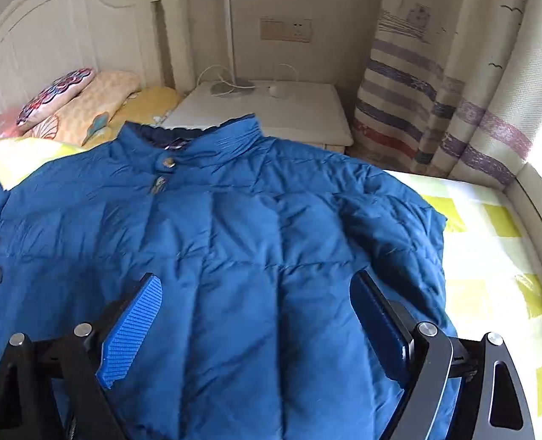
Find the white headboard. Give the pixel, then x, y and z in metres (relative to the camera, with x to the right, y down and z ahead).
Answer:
(76, 24), at (-0.791, -0.798, 0.620)

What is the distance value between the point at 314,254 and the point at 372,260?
0.131 feet

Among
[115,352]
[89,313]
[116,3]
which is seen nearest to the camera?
[115,352]

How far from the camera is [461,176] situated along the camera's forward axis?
306 millimetres

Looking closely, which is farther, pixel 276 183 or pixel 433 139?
pixel 433 139

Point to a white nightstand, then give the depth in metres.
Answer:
(276, 105), 0.713 metres

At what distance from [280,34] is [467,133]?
2.420 feet

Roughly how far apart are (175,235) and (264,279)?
6.7cm

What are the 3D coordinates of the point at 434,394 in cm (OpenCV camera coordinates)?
(4.2, 4.5, 4.6)

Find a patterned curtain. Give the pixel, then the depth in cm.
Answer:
(445, 96), 37.9 cm

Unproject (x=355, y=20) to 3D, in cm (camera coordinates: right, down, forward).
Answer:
(30.1, -67.2, 66.7)

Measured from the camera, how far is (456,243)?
22.2 cm

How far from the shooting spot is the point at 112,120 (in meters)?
0.715

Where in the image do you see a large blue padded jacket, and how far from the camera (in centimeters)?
[247,232], 17.8 centimeters

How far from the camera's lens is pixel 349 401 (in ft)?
0.357

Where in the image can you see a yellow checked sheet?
(500, 265)

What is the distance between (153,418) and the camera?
3.69 inches

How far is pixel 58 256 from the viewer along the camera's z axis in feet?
0.533

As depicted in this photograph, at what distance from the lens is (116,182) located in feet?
0.786

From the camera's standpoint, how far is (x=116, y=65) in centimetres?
78.7

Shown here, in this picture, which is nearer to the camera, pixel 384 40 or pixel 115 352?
pixel 115 352

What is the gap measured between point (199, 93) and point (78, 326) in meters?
0.878
